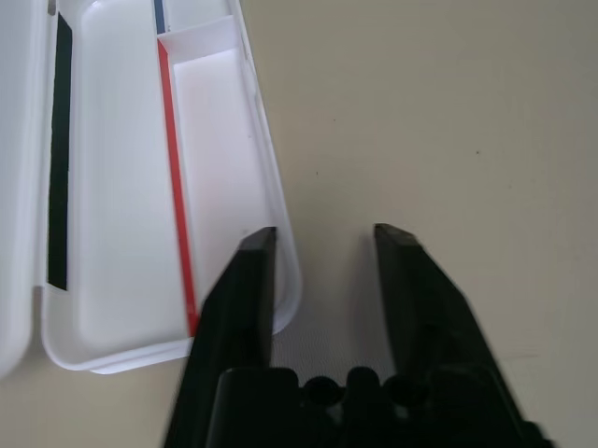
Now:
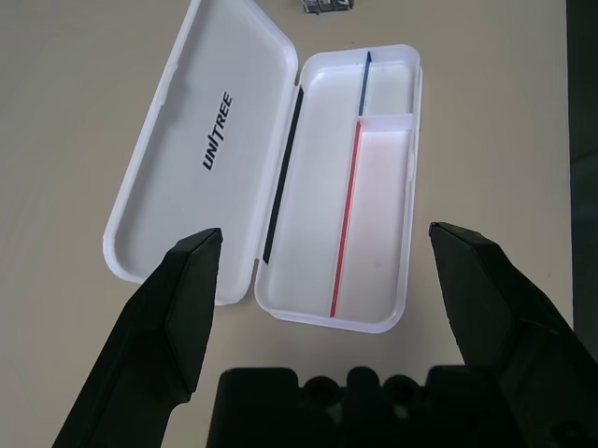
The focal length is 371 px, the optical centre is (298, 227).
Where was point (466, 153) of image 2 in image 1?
[538, 205]
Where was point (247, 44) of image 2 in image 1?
out of view
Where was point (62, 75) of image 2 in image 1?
out of view
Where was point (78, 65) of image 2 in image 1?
out of view
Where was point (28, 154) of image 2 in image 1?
out of view
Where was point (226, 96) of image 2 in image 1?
out of view
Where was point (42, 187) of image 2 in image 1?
out of view
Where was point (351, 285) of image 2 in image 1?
hidden
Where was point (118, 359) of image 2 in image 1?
on the gripper
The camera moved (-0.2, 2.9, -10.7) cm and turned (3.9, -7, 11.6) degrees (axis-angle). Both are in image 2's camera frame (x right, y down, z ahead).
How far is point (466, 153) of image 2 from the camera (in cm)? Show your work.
In image 1: (538, 205)
Lens distortion: small
With the camera's turn undone = (538, 205) rotated by (-3.9, 7, -11.6) degrees = (598, 173)
Shift in x = 598 - 466 = 132 px
Pixels from centre = 598 - 298 = 300 px
Depth = (focal length * move right - pixels from centre * move ahead) / shift = (371 * (-0.2) - 300 * (-10.7)) / 132 = (-74.2 - (-3210)) / 132 = 3135.8 / 132 = 23.8 cm
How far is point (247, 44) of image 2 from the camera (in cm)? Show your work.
In image 1: out of view, so can't triangulate
Estimated depth: about 24.7 cm
